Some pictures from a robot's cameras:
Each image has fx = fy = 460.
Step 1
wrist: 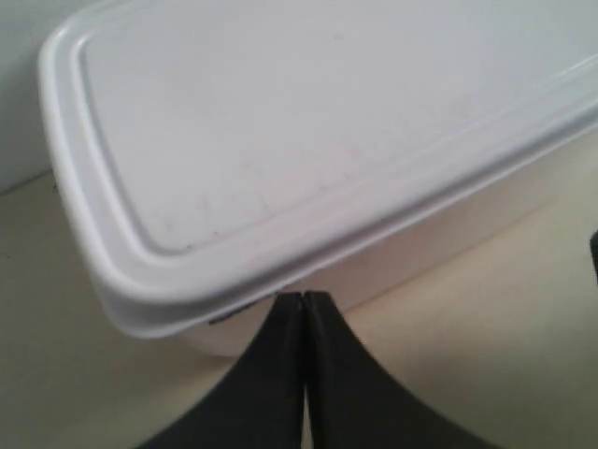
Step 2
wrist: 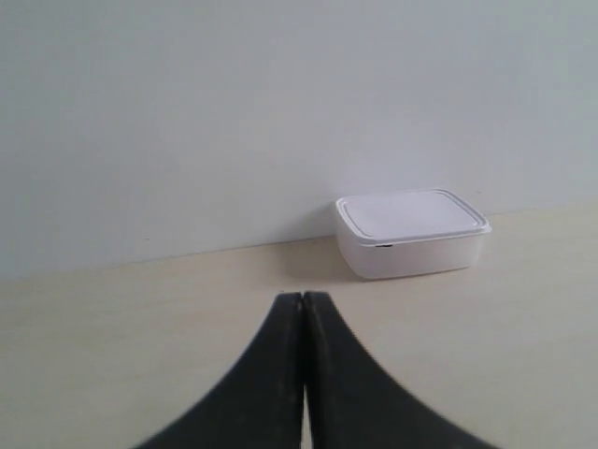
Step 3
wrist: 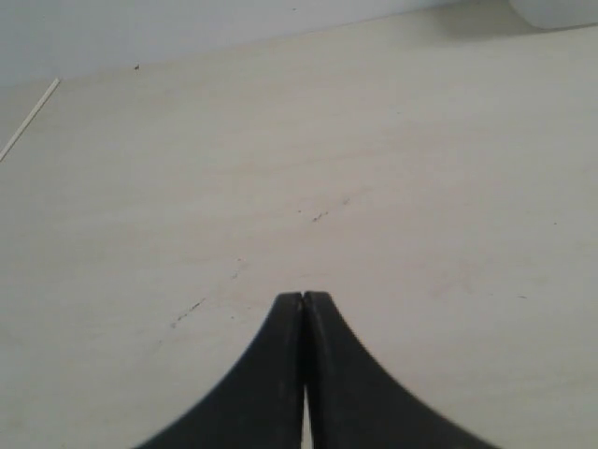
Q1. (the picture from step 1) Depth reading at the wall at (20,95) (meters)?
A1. 0.186

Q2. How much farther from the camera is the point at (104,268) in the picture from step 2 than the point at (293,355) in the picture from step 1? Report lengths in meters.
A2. 0.549

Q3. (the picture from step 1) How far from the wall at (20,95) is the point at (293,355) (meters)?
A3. 0.165

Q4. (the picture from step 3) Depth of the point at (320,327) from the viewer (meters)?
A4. 0.095

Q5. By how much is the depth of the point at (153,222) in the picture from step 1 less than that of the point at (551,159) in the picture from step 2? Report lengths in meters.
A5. 0.616

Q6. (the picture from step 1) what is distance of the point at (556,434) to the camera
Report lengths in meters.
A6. 0.138

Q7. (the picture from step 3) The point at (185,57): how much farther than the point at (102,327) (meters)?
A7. 0.321

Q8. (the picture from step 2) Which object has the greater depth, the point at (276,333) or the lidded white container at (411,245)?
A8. lidded white container at (411,245)

